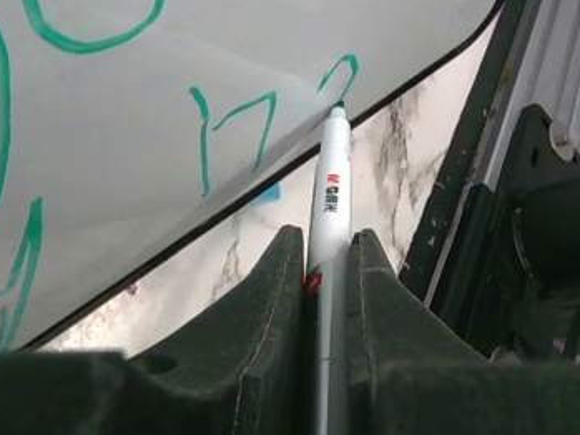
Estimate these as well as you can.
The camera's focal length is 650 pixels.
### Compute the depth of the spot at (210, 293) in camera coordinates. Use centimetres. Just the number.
25.4

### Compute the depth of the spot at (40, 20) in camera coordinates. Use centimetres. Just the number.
10.5

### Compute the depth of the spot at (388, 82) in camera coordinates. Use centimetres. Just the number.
21.8

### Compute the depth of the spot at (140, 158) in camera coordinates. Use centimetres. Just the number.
15.3

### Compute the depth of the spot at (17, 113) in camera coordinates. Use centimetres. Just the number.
11.7

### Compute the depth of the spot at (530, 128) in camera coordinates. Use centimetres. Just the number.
41.2

